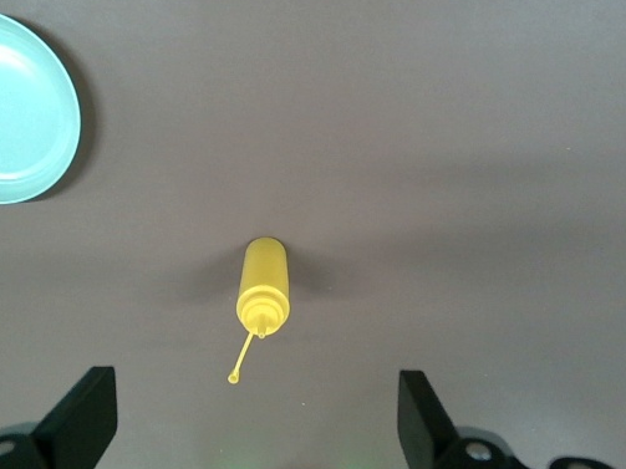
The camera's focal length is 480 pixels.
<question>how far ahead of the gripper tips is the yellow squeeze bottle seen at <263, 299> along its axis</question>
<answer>24.2 cm.</answer>
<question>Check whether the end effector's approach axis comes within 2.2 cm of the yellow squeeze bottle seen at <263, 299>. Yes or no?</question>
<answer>No.</answer>
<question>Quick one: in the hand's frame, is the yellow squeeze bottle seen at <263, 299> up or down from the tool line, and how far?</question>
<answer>Down: 4.9 cm.</answer>
